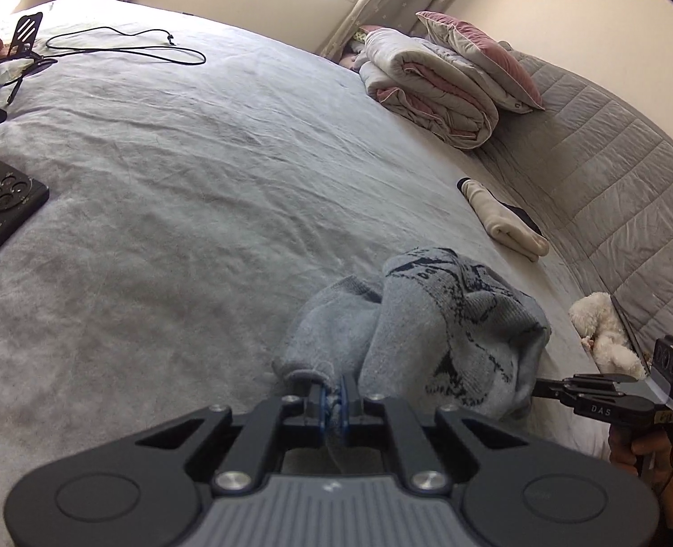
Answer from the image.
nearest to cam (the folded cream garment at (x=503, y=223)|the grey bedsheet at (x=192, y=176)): The grey bedsheet
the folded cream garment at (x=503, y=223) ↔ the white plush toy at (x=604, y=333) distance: 0.364 m
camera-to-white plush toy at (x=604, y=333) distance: 0.580 m
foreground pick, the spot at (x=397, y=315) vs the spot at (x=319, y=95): The spot at (x=397, y=315)
